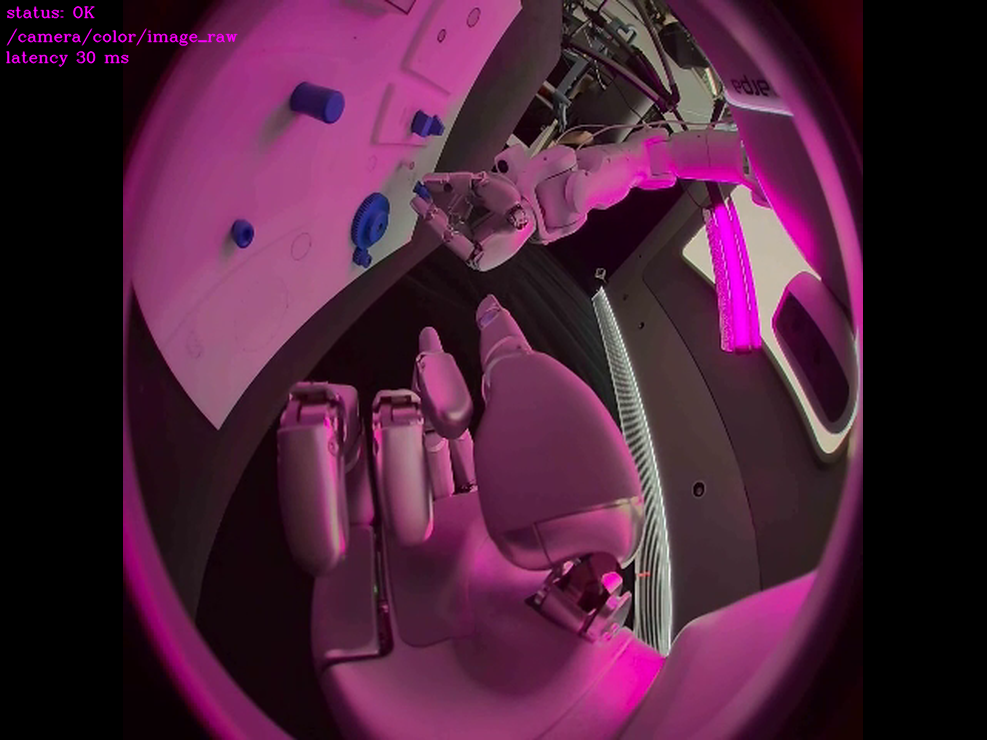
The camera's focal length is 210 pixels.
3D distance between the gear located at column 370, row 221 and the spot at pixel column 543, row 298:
1.545 meters
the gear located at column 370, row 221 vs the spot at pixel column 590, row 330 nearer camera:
the gear located at column 370, row 221
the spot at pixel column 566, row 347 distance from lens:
1.498 meters
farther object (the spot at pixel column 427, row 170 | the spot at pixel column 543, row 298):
the spot at pixel column 543, row 298
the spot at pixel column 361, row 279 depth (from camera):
0.285 meters
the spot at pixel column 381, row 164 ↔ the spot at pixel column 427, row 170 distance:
0.123 meters
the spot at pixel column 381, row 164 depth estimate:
0.172 meters
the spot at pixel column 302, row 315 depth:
0.184 meters
